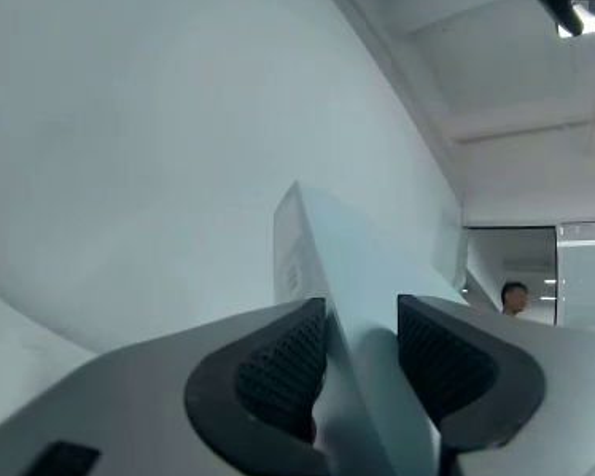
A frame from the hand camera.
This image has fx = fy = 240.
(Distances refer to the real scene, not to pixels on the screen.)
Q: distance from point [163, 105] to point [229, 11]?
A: About 401 millimeters apart.
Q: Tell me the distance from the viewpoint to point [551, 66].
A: About 862 millimeters.
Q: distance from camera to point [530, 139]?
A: Approximately 1512 millimeters.
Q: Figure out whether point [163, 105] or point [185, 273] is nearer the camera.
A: Going with point [163, 105].
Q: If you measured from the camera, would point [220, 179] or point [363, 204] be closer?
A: Should be point [220, 179].
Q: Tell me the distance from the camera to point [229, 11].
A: I'd say 604 millimeters.
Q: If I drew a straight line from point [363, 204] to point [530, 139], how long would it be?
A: ~2141 millimeters
